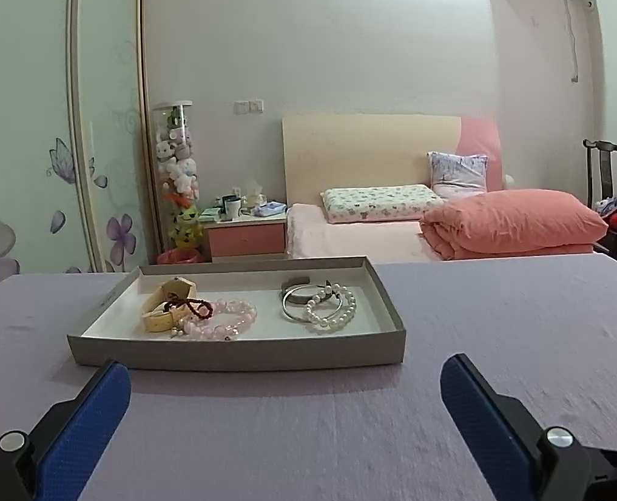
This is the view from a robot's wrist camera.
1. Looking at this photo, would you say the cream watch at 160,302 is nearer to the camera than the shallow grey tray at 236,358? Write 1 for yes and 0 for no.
0
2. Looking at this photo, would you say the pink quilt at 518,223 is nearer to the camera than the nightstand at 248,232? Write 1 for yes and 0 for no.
1
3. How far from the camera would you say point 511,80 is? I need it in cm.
Roughly 224.0 cm from the viewpoint.
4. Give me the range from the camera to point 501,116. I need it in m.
Looks like 2.313 m.
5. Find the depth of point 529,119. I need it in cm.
I'd estimate 232.3 cm.
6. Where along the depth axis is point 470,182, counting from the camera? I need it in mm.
It's about 2204 mm away.
